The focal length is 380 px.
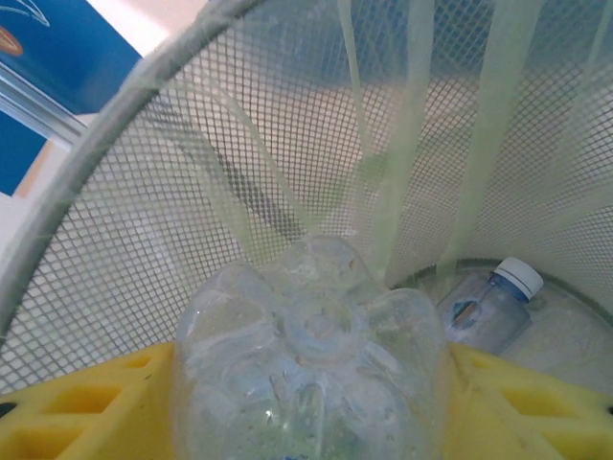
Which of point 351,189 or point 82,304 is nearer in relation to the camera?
point 82,304

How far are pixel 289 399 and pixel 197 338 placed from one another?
0.025 meters

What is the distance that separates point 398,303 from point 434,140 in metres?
0.127

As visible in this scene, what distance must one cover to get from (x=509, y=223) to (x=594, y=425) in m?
0.194

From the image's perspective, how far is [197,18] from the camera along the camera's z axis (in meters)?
0.137

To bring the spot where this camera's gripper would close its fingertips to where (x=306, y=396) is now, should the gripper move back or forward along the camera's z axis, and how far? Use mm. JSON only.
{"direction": "back", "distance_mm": 26}

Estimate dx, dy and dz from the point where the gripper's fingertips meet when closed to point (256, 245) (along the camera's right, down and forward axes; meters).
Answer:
(-0.027, -0.025, 0.107)

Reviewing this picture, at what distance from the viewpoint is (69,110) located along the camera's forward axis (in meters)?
0.541

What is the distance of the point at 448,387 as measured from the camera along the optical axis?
7.6cm

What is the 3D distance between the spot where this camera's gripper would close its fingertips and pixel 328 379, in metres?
0.025

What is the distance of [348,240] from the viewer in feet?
0.833

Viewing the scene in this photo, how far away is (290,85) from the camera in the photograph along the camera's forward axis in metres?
0.158

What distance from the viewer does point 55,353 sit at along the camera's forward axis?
5.04 inches

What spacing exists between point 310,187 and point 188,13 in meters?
0.194

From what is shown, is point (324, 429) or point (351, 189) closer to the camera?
point (324, 429)

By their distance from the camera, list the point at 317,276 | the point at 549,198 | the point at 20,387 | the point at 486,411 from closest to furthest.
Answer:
1. the point at 486,411
2. the point at 317,276
3. the point at 20,387
4. the point at 549,198

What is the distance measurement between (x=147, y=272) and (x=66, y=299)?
0.030 metres

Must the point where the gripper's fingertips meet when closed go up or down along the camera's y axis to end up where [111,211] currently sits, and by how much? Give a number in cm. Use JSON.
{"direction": "up", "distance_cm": 4.1}

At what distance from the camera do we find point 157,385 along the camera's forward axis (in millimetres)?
72

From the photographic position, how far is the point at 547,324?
286 mm

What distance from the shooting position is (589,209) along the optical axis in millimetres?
190

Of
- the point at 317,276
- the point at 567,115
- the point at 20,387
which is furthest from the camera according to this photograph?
the point at 567,115

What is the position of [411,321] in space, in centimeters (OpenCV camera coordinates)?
(2.3, 2.0, 8.2)

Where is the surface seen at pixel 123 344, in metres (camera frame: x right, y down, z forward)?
(-0.071, 0.045, 0.147)

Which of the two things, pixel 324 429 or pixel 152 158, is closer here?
pixel 324 429

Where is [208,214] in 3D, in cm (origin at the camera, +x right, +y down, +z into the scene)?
(-4.4, -0.7, 17.4)
